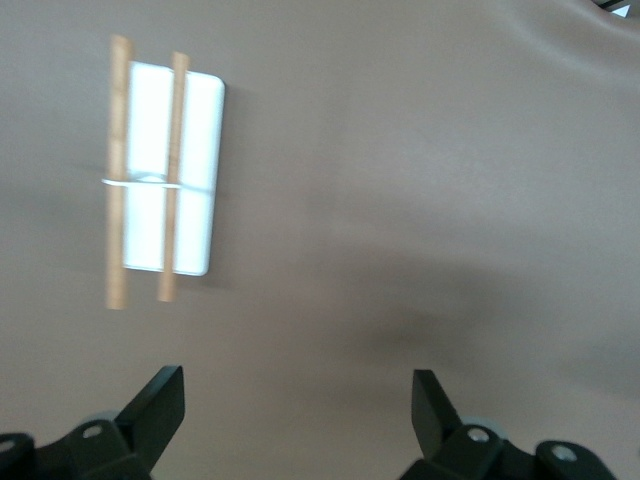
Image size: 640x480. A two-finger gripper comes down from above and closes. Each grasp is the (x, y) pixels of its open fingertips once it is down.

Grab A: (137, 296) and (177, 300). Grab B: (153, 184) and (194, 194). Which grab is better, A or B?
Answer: B

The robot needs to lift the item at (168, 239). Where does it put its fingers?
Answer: [[154, 181], [193, 186]]

